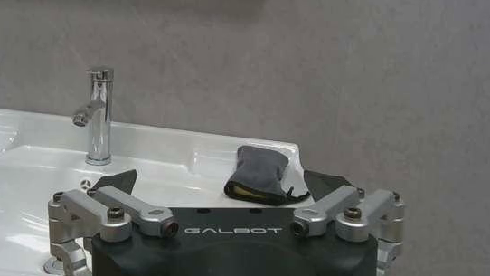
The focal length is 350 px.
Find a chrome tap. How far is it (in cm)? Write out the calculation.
Position in the image: (98, 113)
Edge pixels: (90, 163), (93, 69)
Size in pixels = sqrt((93 - 90)^2 + (163 - 69)^2) = 94 px
Real size: about 18.9 cm
Depth = focal length * real size / size in pixels = 350 * 18.9 / 94 = 70.4 cm
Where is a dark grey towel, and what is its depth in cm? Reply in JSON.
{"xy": [256, 174], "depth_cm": 60.7}
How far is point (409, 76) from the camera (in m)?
0.729
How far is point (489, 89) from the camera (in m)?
0.726
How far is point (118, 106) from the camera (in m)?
0.760
